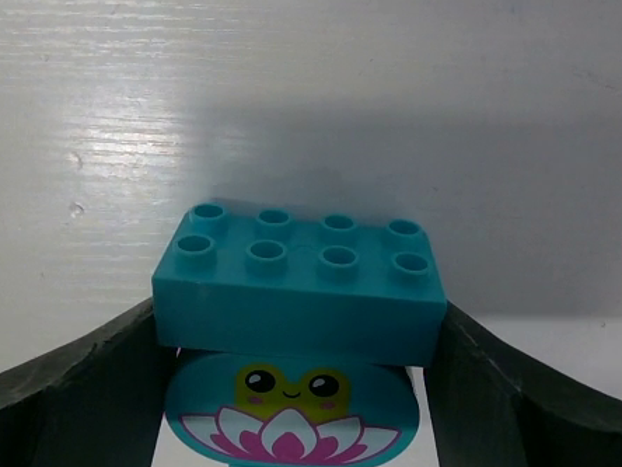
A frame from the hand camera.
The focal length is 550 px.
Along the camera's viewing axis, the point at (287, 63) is 13 cm out.
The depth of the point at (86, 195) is 14 cm.
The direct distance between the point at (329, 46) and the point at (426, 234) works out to 5 cm.
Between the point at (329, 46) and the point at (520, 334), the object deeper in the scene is the point at (520, 334).
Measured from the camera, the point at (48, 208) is 15 cm away.
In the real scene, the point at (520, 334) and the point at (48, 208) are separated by 14 cm, point to point.
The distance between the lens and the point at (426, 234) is 15 cm.
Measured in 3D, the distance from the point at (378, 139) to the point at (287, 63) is 3 cm.
